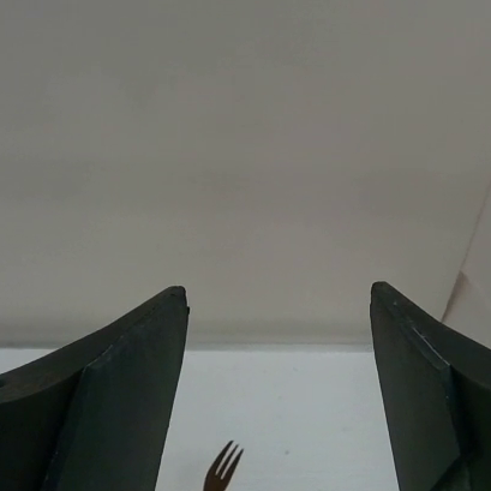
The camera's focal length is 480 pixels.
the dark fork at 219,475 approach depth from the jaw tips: 2.7 centimetres
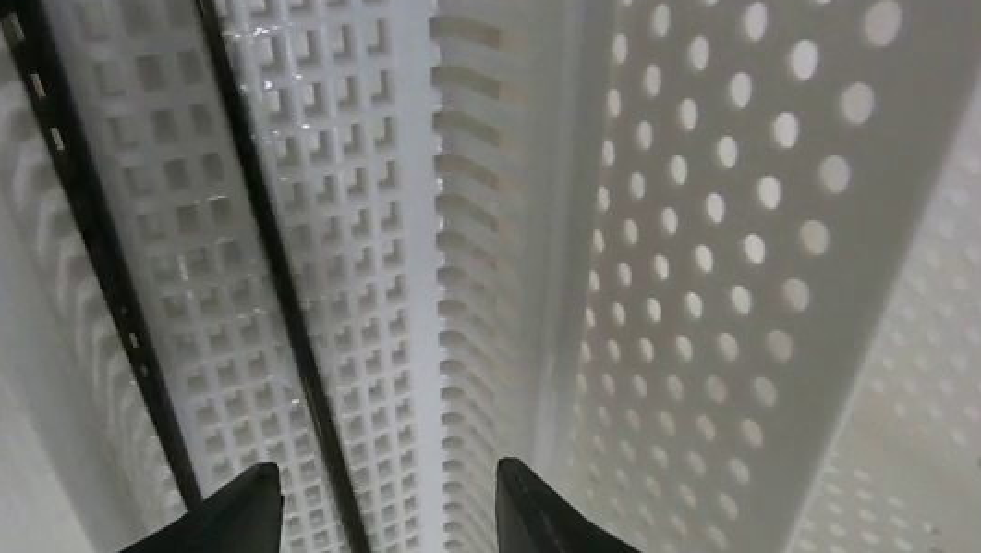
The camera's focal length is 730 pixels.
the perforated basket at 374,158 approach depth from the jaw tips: 5.8 centimetres
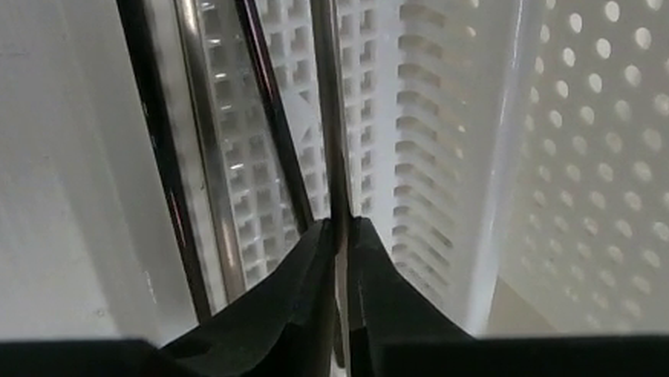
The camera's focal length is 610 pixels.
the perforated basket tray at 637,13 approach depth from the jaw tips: 2.5 centimetres
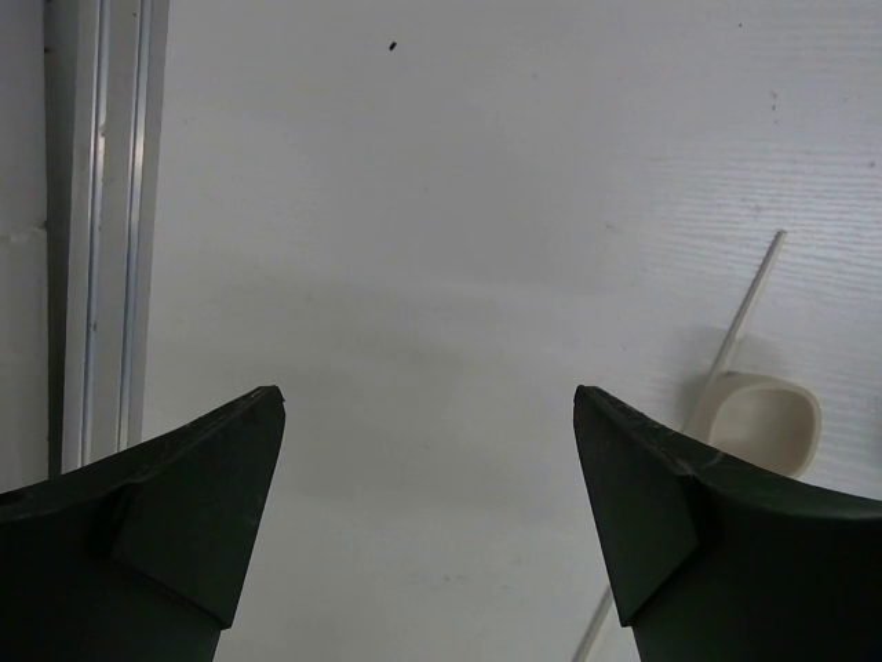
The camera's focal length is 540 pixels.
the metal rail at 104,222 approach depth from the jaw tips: 18.5 centimetres
